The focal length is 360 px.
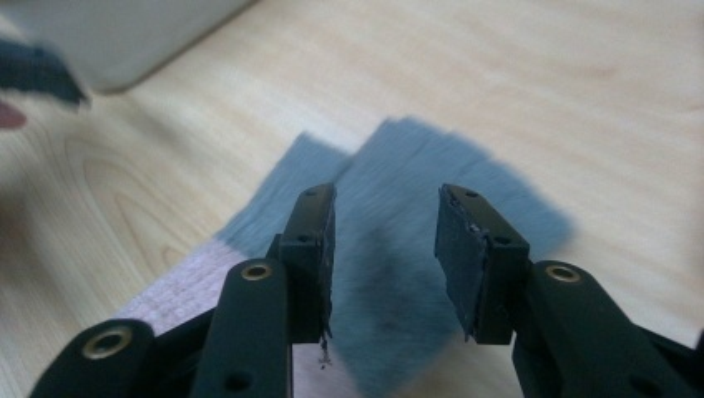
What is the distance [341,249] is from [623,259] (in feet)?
0.38

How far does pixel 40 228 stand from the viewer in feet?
0.62

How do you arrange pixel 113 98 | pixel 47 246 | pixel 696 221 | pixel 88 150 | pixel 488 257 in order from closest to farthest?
pixel 488 257
pixel 696 221
pixel 47 246
pixel 88 150
pixel 113 98

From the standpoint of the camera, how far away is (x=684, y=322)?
0.13 meters

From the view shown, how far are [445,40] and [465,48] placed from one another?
1.4 cm

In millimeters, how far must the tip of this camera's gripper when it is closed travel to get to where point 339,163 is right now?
78

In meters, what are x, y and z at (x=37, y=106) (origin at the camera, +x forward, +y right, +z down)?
(0.241, -0.211, -0.062)

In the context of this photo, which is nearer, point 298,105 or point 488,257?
point 488,257

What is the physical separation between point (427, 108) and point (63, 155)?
21.6 cm

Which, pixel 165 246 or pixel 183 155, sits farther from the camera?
pixel 183 155

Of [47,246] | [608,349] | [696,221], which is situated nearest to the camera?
[608,349]

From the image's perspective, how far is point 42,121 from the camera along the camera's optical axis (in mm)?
233

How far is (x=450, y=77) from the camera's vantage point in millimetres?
208

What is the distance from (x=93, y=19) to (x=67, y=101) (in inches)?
3.28

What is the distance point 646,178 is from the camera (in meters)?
0.16

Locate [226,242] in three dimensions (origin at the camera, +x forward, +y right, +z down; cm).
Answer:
(17.1, -5.9, 2.1)

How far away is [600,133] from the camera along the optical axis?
17.6cm

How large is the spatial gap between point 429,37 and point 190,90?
15.6 centimetres

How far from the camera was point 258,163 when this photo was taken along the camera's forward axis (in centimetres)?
19.3

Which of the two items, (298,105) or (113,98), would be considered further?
(113,98)

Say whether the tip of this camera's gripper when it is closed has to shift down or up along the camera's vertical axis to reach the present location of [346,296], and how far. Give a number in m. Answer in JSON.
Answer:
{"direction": "down", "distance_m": 0.033}

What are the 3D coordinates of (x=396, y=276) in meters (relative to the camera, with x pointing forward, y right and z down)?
(0.149, 0.018, 0.032)

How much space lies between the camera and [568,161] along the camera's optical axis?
0.17m

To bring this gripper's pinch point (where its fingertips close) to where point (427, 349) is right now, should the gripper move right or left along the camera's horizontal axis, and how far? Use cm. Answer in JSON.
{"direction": "right", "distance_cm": 2.0}

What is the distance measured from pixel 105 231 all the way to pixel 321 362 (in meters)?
0.13

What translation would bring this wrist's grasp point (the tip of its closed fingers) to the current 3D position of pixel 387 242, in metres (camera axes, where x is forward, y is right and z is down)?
(0.046, 0.007, 0.013)

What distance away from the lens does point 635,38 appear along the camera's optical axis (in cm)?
20.5
